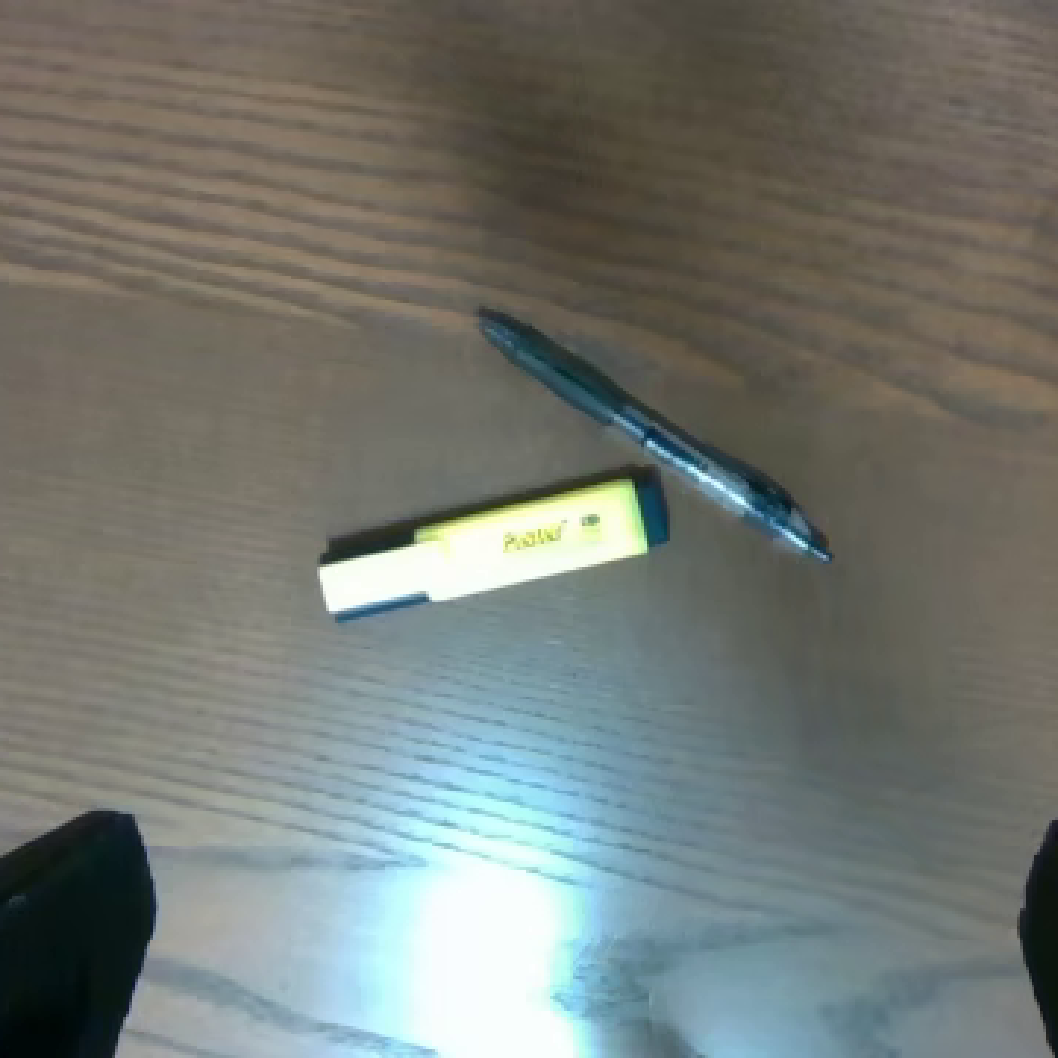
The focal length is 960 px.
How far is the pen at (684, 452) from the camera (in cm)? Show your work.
Actual size ≈ 14.1 cm
Edge pixels: (479, 321), (826, 543)
Apparent size = √((826 - 479)² + (543 - 321)²) = 412 px
Depth = focal length × actual size / apparent size = 960 × 14.1 / 412 = 32.9 cm
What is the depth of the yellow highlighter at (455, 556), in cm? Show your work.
Actual size ≈ 11.6 cm
Edge pixels: (325, 587), (665, 507)
Apparent size = √((665 - 325)² + (587 - 507)²) = 349 px
Depth = focal length × actual size / apparent size = 960 × 11.6 / 349 = 31.9 cm
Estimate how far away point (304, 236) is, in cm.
32.9
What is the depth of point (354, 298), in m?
0.330
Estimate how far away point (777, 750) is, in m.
0.334
